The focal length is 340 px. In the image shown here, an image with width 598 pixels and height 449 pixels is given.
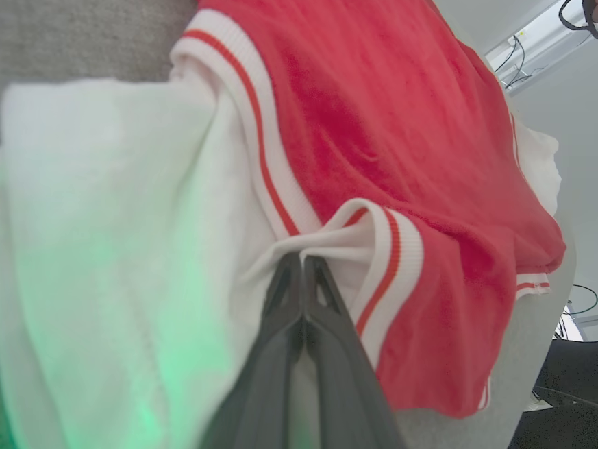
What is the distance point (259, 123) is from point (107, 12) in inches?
1.98

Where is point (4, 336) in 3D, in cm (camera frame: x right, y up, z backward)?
(-5.2, -2.0, -6.0)

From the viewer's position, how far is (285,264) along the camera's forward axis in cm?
8.9

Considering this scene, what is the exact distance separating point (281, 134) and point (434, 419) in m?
0.13

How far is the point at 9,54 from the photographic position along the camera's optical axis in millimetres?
69

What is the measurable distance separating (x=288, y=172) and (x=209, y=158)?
2.5 cm

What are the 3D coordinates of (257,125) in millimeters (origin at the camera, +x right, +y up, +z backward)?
(-11, 27, -92)

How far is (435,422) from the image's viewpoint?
0.14 m

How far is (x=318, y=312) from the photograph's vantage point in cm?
7.6

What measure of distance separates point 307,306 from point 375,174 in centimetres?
5.8

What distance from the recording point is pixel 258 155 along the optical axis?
9.4cm

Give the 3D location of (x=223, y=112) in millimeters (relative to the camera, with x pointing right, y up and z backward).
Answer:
(-20, 29, -87)

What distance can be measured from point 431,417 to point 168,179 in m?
0.14

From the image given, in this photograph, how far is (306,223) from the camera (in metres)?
0.10

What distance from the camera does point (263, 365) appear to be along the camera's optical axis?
66 millimetres

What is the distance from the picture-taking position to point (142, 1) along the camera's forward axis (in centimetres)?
9.6

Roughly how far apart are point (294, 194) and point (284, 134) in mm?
18

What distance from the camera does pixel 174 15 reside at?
10.3 centimetres
